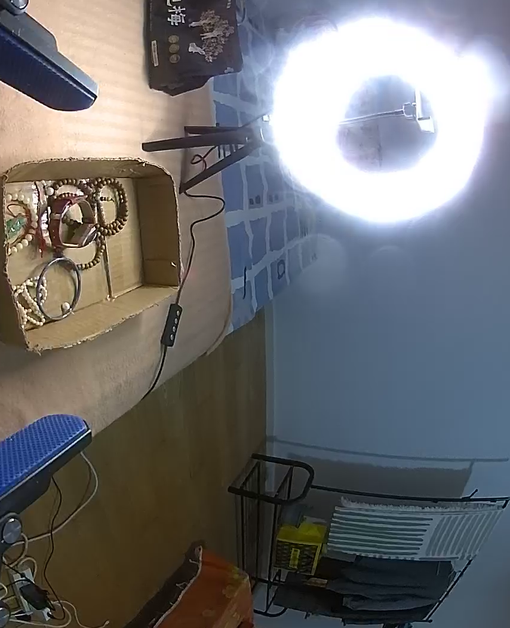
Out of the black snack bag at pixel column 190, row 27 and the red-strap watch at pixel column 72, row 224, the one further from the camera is the black snack bag.
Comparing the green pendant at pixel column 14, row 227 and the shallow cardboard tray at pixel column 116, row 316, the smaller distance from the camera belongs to the green pendant.
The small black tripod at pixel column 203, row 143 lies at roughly 50.3 cm from the camera.
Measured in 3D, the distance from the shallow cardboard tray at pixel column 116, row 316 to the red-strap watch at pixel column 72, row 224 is 12.0 cm.
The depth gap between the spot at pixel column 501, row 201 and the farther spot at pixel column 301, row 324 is 56.7 cm.
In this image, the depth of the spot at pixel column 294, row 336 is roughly 201.3 cm.
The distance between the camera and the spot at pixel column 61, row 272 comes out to 36.9 cm.
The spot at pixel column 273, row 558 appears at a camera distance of 193.2 cm.
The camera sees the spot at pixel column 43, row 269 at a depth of 34.2 cm.
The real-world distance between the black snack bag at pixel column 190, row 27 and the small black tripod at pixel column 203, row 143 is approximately 20.2 cm.
